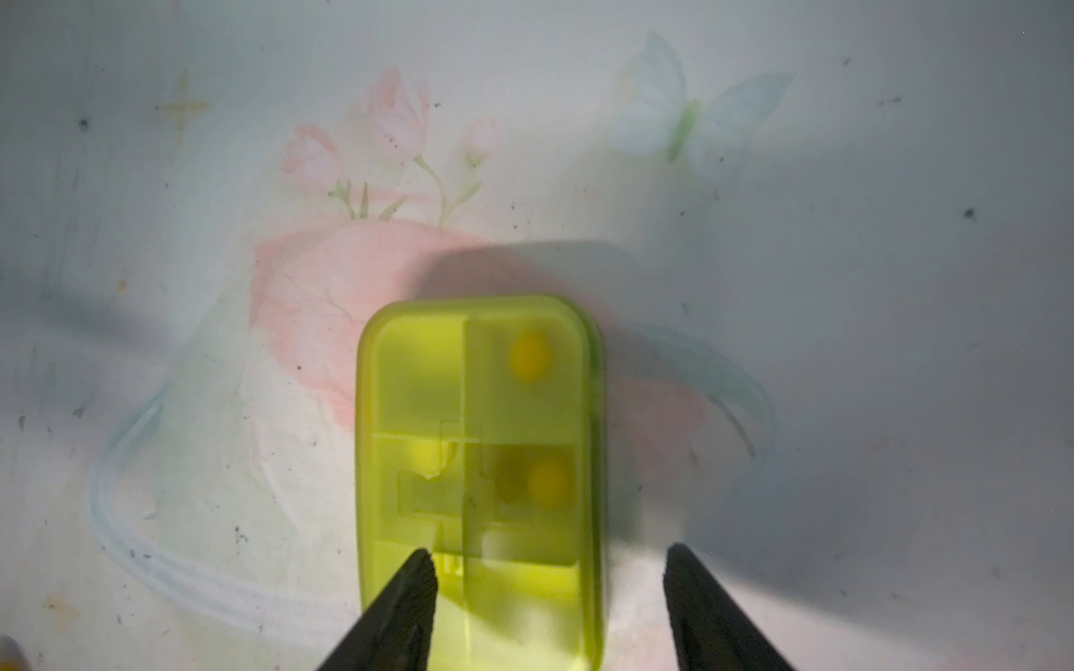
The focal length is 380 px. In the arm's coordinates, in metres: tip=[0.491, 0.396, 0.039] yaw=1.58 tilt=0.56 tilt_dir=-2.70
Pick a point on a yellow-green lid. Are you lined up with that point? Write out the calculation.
Yellow-green lid: at (467, 485)
Going straight down, the gripper lands at: (544, 560)
Offset right in the image: about -0.021 m
Offset up in the image: about 0.015 m
Image right, in the arm's axes = (cos(yaw), sin(yaw)) = (cos(1.58), sin(1.58)) = (-0.009, 1.000)
Image up, in the arm's axes = (-sin(yaw), cos(yaw)) = (-1.000, -0.009)
Move = offset right * image right + offset up * image up = -0.021 * (-0.009, 1.000) + 0.015 * (-1.000, -0.009) = (-0.015, -0.021) m
New position = tip + move = (0.491, 0.396) + (-0.015, -0.021) = (0.476, 0.375) m
Length of the move = sqrt((-0.015)^2 + (-0.021)^2) = 0.026 m
Lined up (within 0.02 m)? 0.026 >= 0.02, so no
